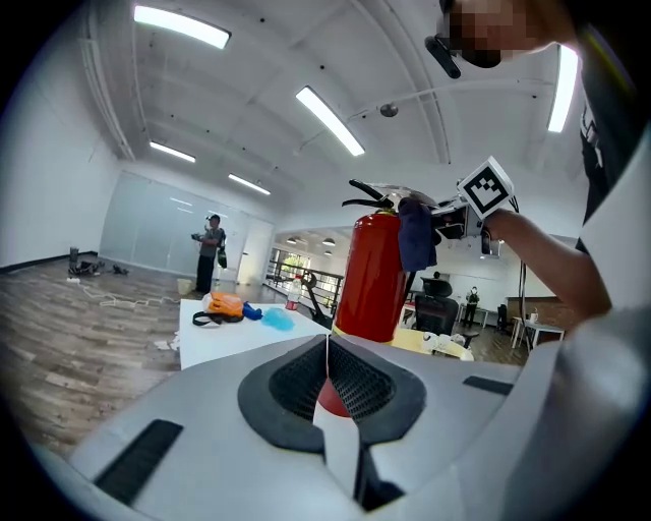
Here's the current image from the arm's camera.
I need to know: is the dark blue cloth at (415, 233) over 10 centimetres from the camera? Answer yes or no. Yes
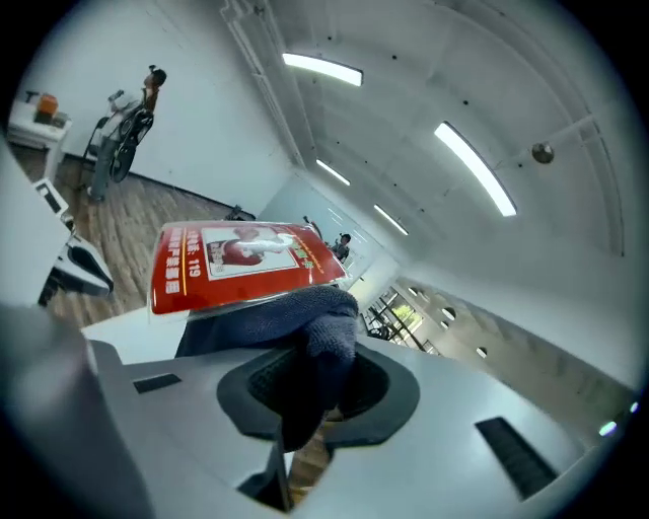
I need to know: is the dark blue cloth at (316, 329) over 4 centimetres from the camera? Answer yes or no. Yes
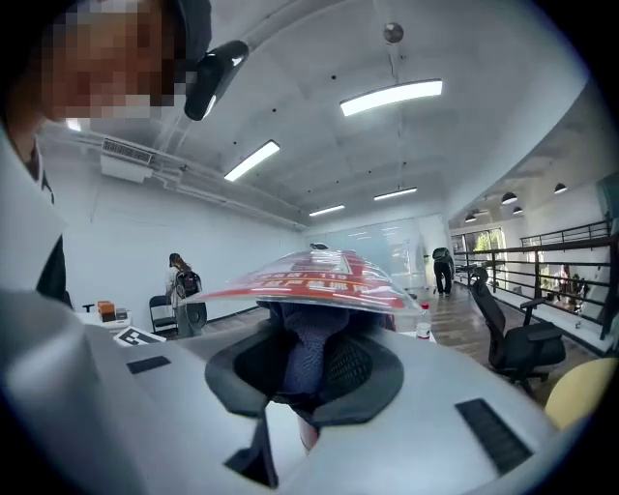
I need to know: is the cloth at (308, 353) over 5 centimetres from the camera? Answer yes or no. Yes
